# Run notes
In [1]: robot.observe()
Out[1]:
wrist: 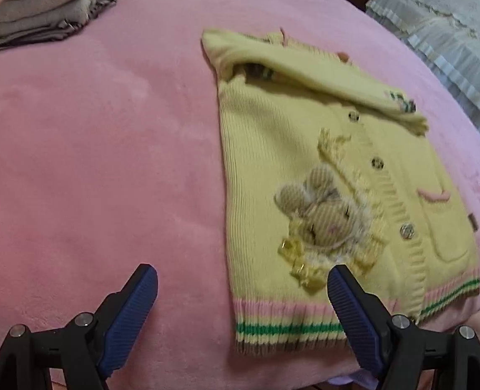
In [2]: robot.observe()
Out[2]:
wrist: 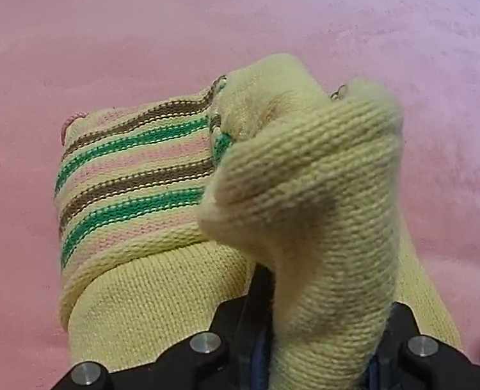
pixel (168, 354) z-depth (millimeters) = 79
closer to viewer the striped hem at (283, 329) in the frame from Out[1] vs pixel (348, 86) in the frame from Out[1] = striped hem at (283, 329) in the frame from Out[1]
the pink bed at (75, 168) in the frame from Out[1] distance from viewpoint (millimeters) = 155
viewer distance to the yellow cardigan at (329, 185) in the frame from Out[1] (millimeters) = 164
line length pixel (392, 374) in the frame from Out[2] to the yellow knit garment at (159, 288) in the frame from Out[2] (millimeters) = 79
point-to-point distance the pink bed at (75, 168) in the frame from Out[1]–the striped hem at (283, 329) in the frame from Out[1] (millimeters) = 172
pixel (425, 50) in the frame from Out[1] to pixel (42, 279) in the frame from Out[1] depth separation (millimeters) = 898
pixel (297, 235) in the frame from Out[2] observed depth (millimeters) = 74
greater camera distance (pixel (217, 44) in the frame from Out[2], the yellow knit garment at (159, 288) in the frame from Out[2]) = pixel (217, 44) in the frame from Out[2]
